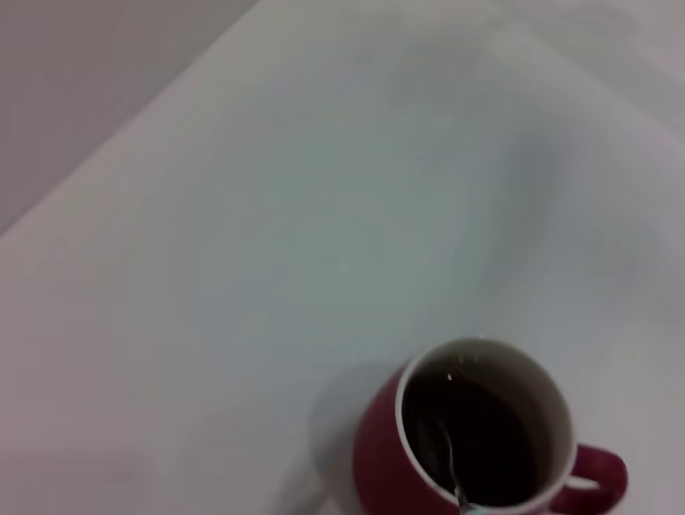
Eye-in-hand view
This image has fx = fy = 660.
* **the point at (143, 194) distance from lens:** 42.4 centimetres
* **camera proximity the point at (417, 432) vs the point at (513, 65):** the point at (417, 432)
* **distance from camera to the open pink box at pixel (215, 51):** no open pink box in view
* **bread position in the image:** not in this picture
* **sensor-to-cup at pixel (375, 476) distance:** 29.7 centimetres
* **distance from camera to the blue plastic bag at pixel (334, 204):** not in frame
